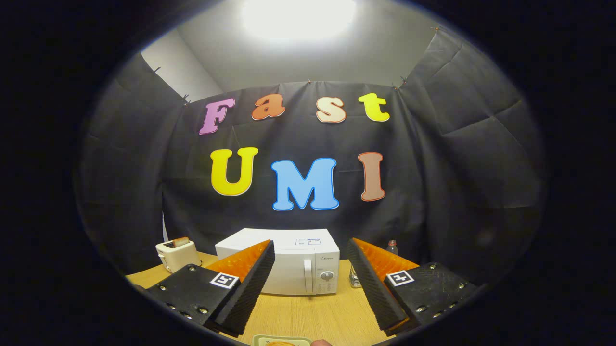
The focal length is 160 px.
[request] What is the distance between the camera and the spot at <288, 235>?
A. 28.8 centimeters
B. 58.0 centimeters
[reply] B. 58.0 centimeters
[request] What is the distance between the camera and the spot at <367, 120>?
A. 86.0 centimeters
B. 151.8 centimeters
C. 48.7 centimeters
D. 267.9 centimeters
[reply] A. 86.0 centimeters
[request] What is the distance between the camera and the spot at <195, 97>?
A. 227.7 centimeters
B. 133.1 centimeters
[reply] B. 133.1 centimeters
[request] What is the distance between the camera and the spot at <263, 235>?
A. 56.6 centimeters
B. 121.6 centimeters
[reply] A. 56.6 centimeters
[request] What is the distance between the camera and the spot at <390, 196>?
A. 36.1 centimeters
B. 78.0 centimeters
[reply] B. 78.0 centimeters
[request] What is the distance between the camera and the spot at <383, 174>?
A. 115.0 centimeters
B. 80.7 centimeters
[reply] B. 80.7 centimeters
